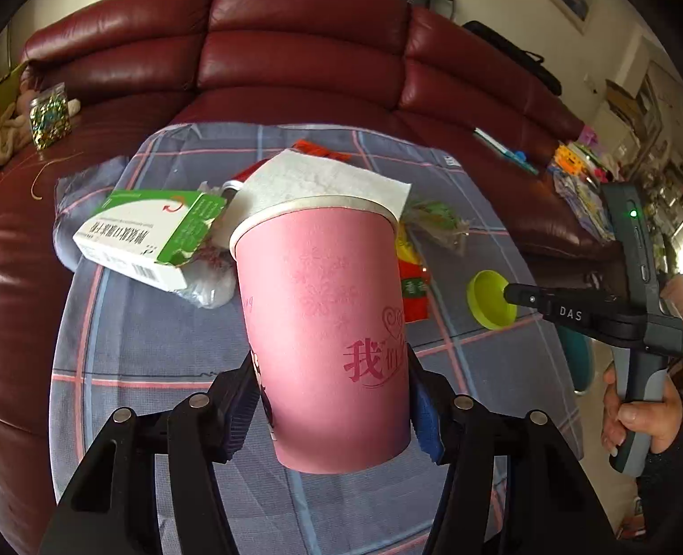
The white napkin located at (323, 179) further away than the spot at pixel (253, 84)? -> nope
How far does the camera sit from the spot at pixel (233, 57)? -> 0.617 m
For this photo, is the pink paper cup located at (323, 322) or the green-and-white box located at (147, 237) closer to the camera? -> the pink paper cup
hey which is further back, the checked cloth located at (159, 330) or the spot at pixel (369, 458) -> the checked cloth located at (159, 330)
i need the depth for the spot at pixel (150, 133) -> 0.426 m
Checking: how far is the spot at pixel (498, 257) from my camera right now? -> 0.363 m
